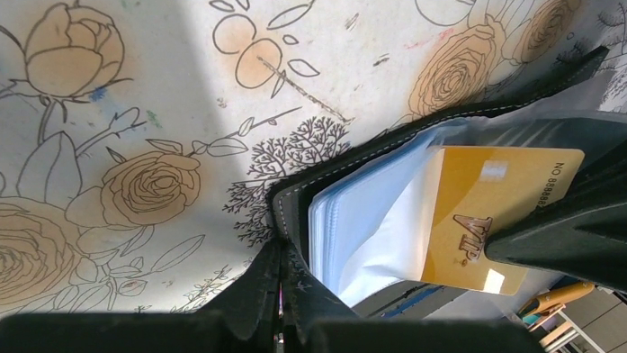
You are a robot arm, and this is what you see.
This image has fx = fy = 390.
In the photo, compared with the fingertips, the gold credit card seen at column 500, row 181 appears higher.
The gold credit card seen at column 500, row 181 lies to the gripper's right.
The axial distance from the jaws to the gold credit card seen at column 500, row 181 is 2.1 cm.
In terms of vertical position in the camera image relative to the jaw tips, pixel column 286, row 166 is further up.
